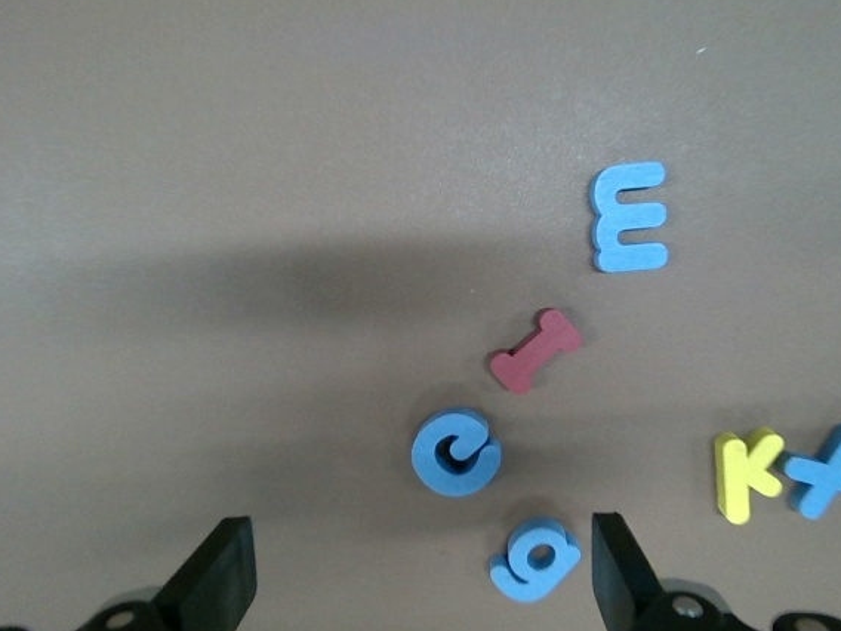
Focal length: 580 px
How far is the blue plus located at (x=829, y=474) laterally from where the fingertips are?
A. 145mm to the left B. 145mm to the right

B

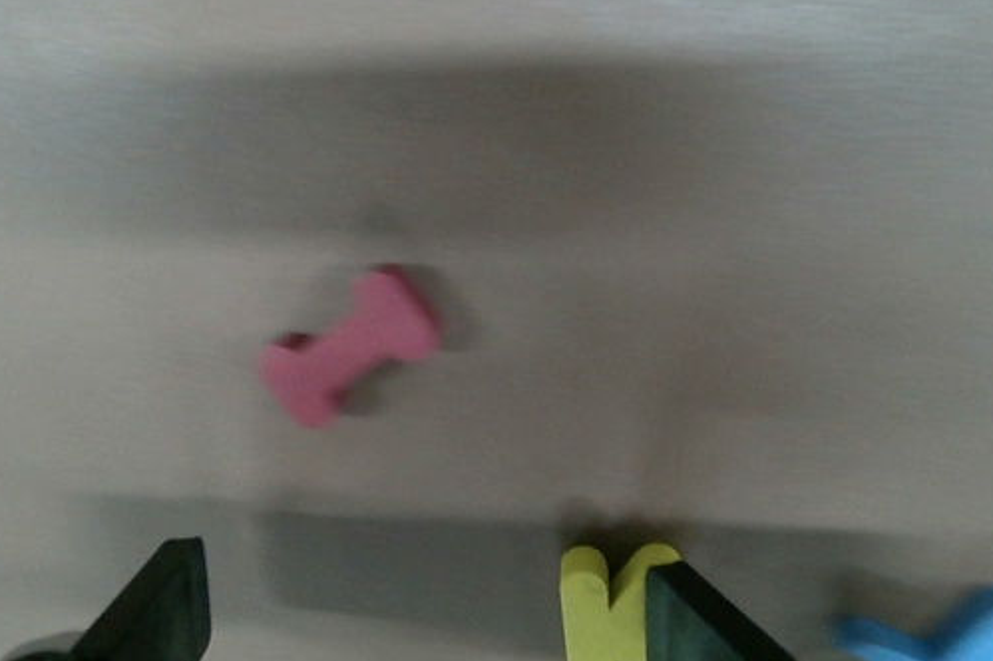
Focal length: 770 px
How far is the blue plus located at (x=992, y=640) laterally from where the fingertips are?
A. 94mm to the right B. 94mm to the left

A

